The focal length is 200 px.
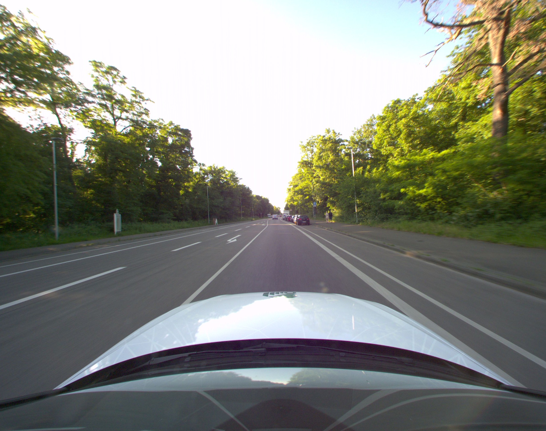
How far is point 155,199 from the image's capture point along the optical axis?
120 feet

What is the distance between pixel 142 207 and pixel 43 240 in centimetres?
2156

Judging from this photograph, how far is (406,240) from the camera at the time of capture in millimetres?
9825

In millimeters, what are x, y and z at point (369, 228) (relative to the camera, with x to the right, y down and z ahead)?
(7751, 1139, 17111)

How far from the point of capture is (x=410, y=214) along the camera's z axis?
1443cm

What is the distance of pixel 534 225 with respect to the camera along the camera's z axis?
7616 millimetres

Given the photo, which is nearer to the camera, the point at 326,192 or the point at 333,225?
the point at 333,225

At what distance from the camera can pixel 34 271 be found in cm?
692

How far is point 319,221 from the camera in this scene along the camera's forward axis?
34833 mm

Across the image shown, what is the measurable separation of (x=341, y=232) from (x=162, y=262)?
12602 millimetres

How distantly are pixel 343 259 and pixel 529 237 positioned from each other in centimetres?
663

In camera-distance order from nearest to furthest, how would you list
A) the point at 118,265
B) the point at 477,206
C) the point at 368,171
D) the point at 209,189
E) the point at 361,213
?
the point at 118,265, the point at 477,206, the point at 361,213, the point at 368,171, the point at 209,189

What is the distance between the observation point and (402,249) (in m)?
8.00

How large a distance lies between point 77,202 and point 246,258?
93.6 feet

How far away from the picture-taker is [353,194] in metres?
22.9

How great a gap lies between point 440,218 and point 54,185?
111 ft

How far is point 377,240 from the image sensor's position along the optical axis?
10.5 metres

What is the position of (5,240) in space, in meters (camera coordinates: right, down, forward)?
(-19.61, 1.89, 14.77)

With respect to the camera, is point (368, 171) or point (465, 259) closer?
point (465, 259)

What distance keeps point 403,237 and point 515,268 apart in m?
6.03

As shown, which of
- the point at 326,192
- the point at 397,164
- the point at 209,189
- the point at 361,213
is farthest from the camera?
the point at 209,189

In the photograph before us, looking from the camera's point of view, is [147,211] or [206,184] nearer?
[147,211]

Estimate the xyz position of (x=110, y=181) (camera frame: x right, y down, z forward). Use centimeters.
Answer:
(-2188, -428, 2687)
